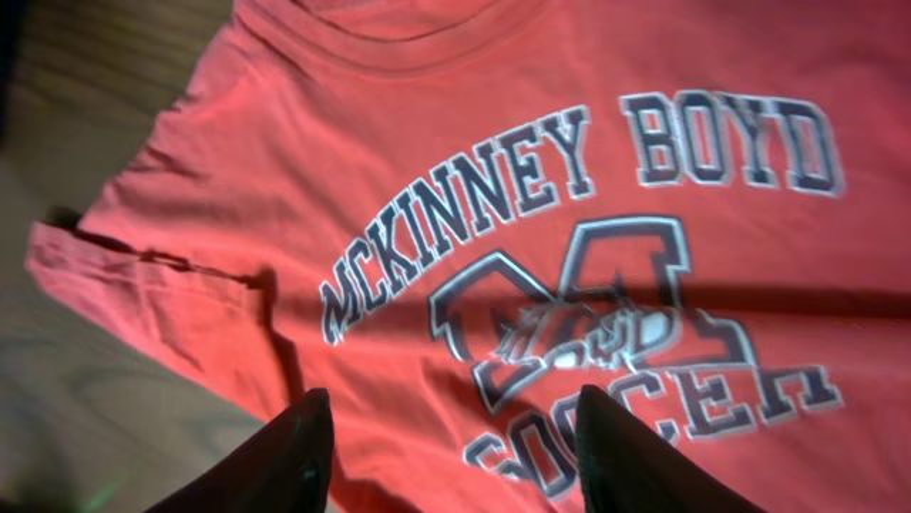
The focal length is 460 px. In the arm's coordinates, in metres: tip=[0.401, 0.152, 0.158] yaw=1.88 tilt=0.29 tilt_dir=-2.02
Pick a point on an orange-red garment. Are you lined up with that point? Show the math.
Orange-red garment: pixel (463, 207)
Going straight down, the gripper lands at: (517, 249)
Error right in the image ≈ -0.029 m
Error up in the image ≈ 0.023 m
Image right, in the arm's axes = (cos(yaw), sin(yaw)) = (cos(1.88), sin(1.88)) = (-0.304, 0.953)
Image up, in the arm's axes = (-sin(yaw), cos(yaw)) = (-0.953, -0.304)
Move = error right × image right + error up × image up = -0.029 × (-0.304, 0.953) + 0.023 × (-0.953, -0.304) = (-0.013, -0.035) m
Target = tip + move = (0.401, 0.152) + (-0.013, -0.035) = (0.388, 0.117) m
Distance to move = √((-0.013)² + (-0.035)²) = 0.037 m
Lined up (within 0.02 m)? 0.037 ≥ 0.02, so no
